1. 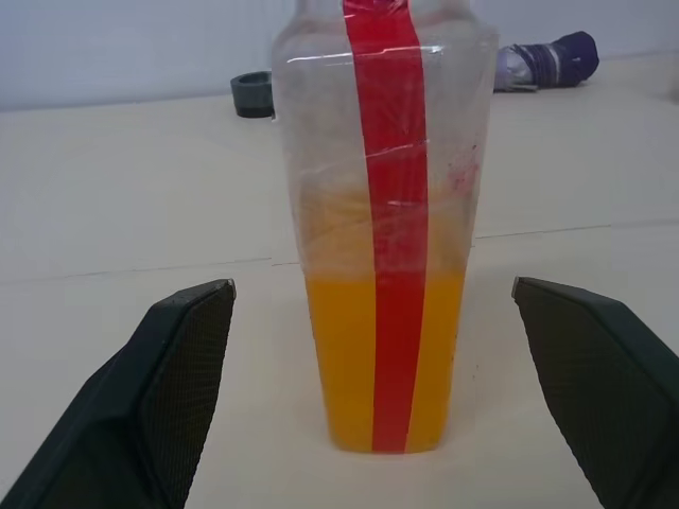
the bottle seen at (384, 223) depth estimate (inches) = 4
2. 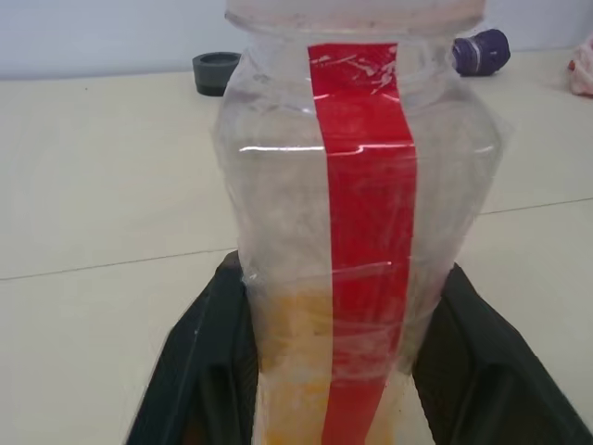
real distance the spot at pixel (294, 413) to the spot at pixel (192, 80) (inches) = 19
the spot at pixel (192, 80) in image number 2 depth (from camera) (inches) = 19
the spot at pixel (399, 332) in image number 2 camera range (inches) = 3
